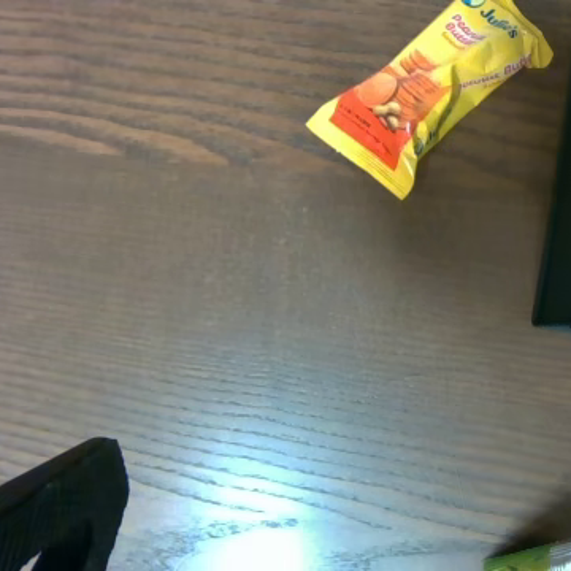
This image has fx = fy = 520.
Tell me how much farther the gripper must advance to line up with the yellow packet located at (383, 124).
a) 15.5 inches
b) 3.6 inches
c) 7.5 inches
d) 31.9 inches
c
If you want to line up with the yellow packet located at (383, 124), is it a left or a right move?
a) left
b) right
b
In the wrist image, what vertical offset does the yellow packet located at (383, 124) have from the end effector's pointing axis?
a) up by 1.3 inches
b) down by 1.3 inches
a
